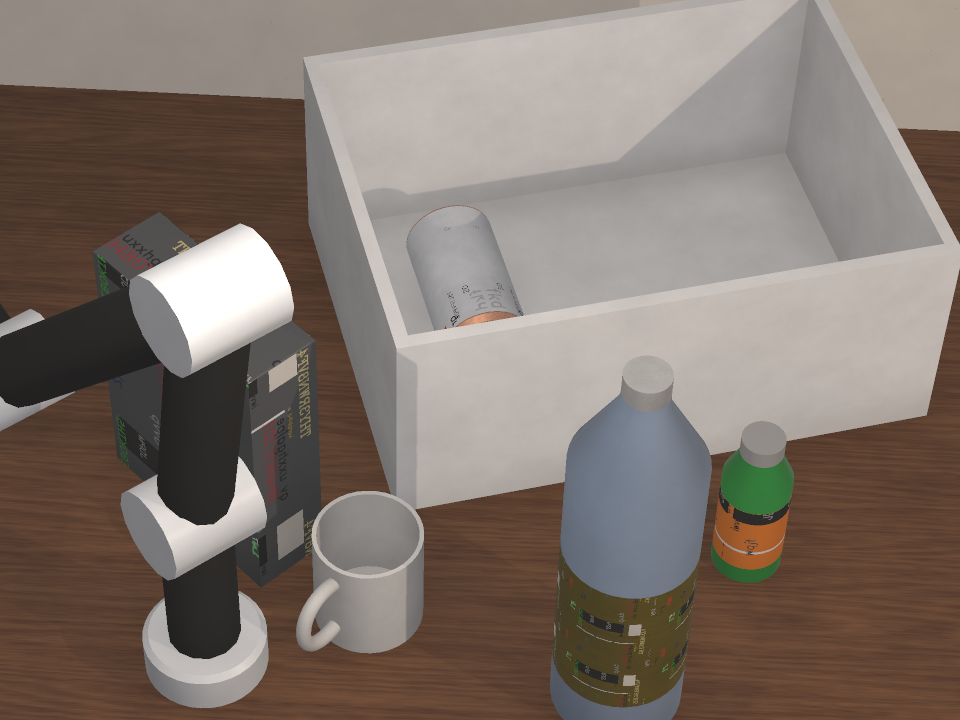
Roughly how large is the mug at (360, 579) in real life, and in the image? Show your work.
Physical size ≈ 10.9 cm
Opposite edges: (358, 652), (364, 491)
Apparent size = √((364 − 358)² + (652 − 491)²) = 161 px
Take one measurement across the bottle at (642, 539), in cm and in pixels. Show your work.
Physical size ≈ 8.6 cm
Opposite edges: (561, 534), (701, 544)
Apparent size = √((701 − 561)² + (544 − 534)²) = 140 px
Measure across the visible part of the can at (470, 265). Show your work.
Physical size ≈ 6.5 cm
Opposite edges: (418, 283), (501, 255)
Apparent size = √((501 − 418)² + (283 − 255)²) = 88 px
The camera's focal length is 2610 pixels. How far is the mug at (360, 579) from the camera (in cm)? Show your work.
Distance = focal length × physical size ÷ apparent size = 2610 × 10.9 ÷ 161 = 176.7 cm
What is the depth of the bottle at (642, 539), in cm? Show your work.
Distance = focal length × physical size ÷ apparent size = 2610 × 8.6 ÷ 140 = 160.3 cm
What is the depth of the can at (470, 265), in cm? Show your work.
Distance = focal length × physical size ÷ apparent size = 2610 × 6.5 ÷ 88 = 192.8 cm
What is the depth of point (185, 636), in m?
1.699
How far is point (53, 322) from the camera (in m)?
1.586
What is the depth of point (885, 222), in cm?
190.7
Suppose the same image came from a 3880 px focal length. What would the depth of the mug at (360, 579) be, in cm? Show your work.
Distance = focal length × physical size ÷ apparent size = 3880 × 10.9 ÷ 161 = 262.7 cm
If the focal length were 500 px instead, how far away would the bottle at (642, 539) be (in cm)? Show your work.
Distance = focal length × physical size ÷ apparent size = 500 × 8.6 ÷ 140 = 30.7 cm
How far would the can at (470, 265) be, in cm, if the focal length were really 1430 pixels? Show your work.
Distance = focal length × physical size ÷ apparent size = 1430 × 6.5 ÷ 88 = 105.6 cm
